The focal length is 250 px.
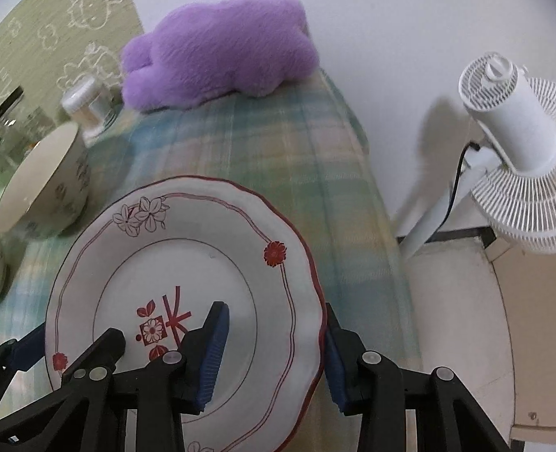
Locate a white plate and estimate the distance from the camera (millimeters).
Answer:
(190, 259), 142 millimeters

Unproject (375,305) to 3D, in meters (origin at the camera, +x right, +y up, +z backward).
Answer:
(0.055, -0.043, -0.130)

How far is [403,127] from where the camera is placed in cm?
40.7

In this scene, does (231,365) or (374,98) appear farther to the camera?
(374,98)

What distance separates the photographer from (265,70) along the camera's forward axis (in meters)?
0.218

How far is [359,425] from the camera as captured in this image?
96 mm

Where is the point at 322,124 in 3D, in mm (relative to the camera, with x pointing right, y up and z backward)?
(40, 90, -208)

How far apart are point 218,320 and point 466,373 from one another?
3.341 ft

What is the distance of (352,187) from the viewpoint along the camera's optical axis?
170 millimetres

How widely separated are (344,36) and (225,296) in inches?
13.67

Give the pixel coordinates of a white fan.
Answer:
[531,169]

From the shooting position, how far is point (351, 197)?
166 mm

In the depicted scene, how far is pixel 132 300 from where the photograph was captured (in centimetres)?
13.5

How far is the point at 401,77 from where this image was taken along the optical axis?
1.039ft

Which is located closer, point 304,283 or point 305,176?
point 304,283

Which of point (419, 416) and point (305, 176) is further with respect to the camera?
point (305, 176)

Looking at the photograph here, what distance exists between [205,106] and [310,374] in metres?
0.263

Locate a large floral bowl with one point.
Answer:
[42,185]

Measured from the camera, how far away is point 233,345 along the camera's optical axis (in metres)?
0.117

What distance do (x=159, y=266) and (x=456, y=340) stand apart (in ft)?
3.260

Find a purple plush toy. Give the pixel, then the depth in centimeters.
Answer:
(223, 54), 20.1 centimeters
